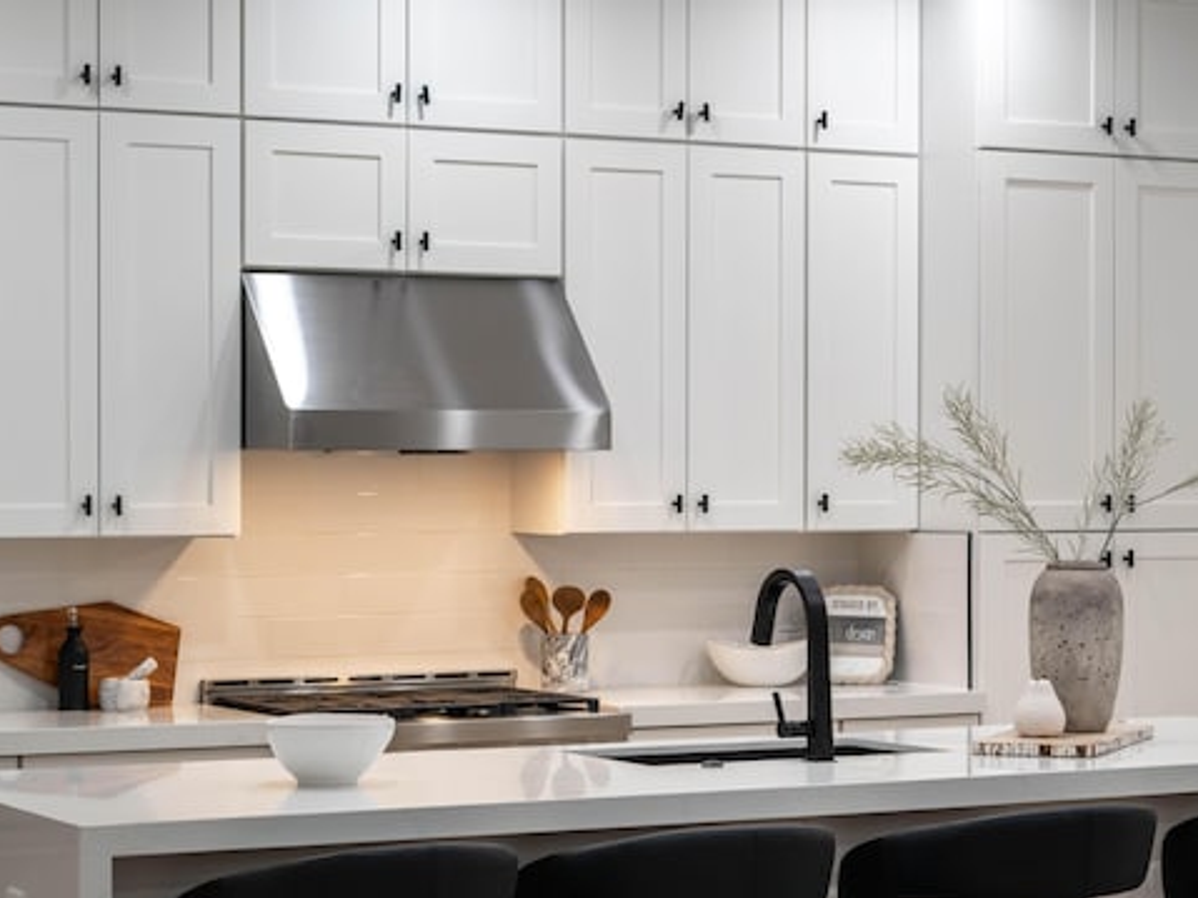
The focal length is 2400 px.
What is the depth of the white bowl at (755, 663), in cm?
662.1
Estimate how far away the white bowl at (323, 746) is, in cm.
389.3
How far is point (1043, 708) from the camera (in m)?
4.60
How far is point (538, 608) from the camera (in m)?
6.48
